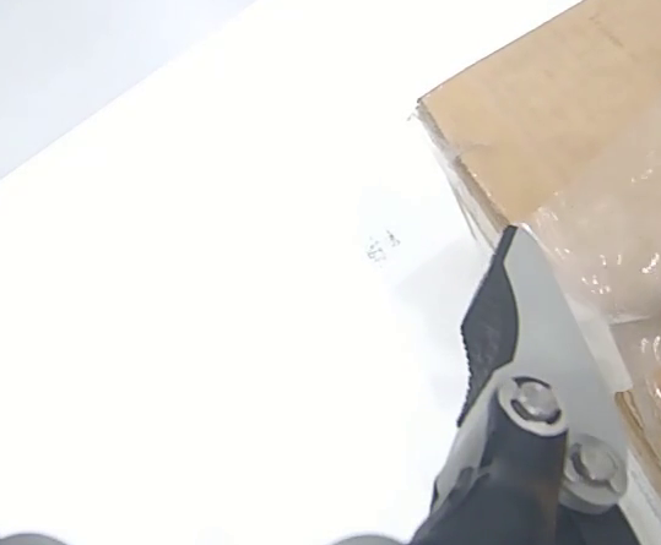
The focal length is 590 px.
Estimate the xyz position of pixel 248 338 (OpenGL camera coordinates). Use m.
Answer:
(-0.060, -0.049, -0.437)

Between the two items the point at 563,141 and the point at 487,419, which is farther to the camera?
the point at 563,141

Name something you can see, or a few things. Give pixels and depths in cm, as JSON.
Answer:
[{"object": "box", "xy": [650, 105], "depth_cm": 23.0}]

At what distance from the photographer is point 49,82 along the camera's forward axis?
1.47 metres

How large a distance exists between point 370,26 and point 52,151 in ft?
1.11

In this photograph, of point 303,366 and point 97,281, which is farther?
point 97,281

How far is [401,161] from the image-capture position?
0.44 metres

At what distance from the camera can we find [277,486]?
1.319ft

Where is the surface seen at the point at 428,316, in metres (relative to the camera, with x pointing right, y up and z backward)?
(0.062, -0.027, -0.404)

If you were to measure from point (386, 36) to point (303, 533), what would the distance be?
0.37 m

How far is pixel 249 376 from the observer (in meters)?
0.43

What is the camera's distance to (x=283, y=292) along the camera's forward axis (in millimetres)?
438

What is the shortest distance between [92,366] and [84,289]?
71mm

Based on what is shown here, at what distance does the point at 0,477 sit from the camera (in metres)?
0.47

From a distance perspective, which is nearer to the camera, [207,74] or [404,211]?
[404,211]

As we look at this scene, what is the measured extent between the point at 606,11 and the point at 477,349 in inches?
7.50

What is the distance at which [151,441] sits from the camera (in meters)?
0.44

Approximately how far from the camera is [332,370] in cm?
41.3
